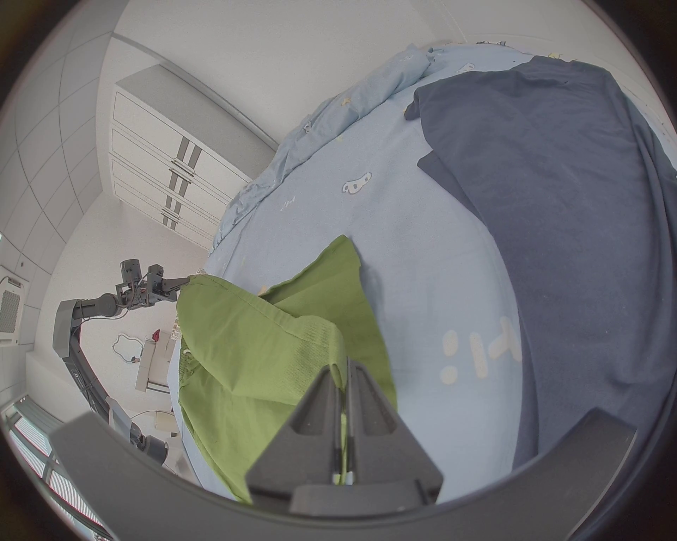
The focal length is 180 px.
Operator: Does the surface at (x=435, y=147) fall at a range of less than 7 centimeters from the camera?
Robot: nope
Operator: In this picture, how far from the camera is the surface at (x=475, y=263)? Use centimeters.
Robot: 10.8 centimeters
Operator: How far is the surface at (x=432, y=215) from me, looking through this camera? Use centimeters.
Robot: 15.0 centimeters
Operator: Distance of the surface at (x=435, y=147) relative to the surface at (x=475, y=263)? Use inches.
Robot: 6.1 inches
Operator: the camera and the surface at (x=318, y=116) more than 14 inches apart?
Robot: yep
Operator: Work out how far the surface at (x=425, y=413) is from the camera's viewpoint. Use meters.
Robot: 0.087 meters
